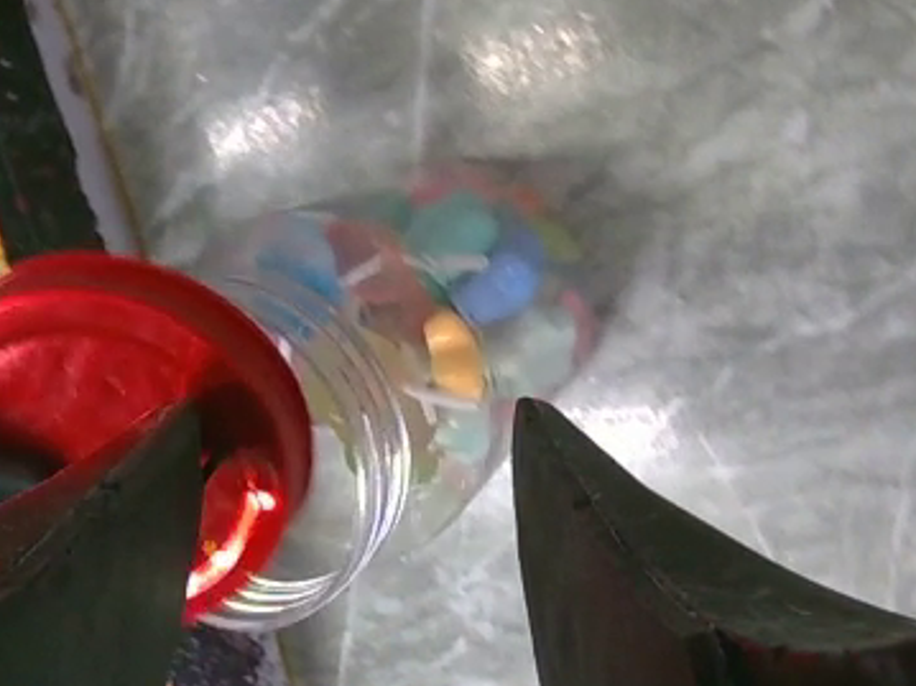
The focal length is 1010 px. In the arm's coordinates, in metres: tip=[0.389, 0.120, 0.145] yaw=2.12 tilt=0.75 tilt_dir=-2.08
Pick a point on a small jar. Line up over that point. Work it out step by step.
Small jar: pixel (447, 286)
Going straight down, the gripper lands at: (517, 311)
Offset right in the image ≈ -0.008 m
Offset up in the image ≈ 0.008 m
Image right, in the arm's axes = (cos(yaw), sin(yaw)) = (cos(2.12), sin(2.12)) = (-0.522, 0.853)
Image up, in the arm's axes = (-sin(yaw), cos(yaw)) = (-0.853, -0.522)
Move = offset right * image right + offset up * image up = -0.008 * (-0.522, 0.853) + 0.008 * (-0.853, -0.522) = (-0.003, -0.011) m
New position = tip + move = (0.389, 0.120) + (-0.003, -0.011) = (0.386, 0.109) m
Length of the move = sqrt((-0.003)^2 + (-0.011)^2) = 0.011 m
Lined up before the move (within 0.02 m)? 0.011 < 0.02, so yes
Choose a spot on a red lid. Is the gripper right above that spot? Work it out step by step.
Red lid: pixel (90, 343)
Going straight down, the gripper lands at: (517, 311)
Offset right in the image ≈ -0.038 m
Offset up in the image ≈ 0.011 m, after correcting for the viewing angle (in raw pixels, the point is below the landing spot)
Image right, in the arm's axes = (cos(yaw), sin(yaw)) = (cos(2.12), sin(2.12)) = (-0.522, 0.853)
Image up, in the arm's axes = (-sin(yaw), cos(yaw)) = (-0.853, -0.522)
Move = offset right * image right + offset up * image up = -0.038 * (-0.522, 0.853) + 0.011 * (-0.853, -0.522) = (0.010, -0.038) m
New position = tip + move = (0.389, 0.120) + (0.010, -0.038) = (0.399, 0.082) m
Length of the move = sqrt(0.010^2 + (-0.038)^2) = 0.039 m
Lined up (within 0.02 m)? 0.039 >= 0.02, so no
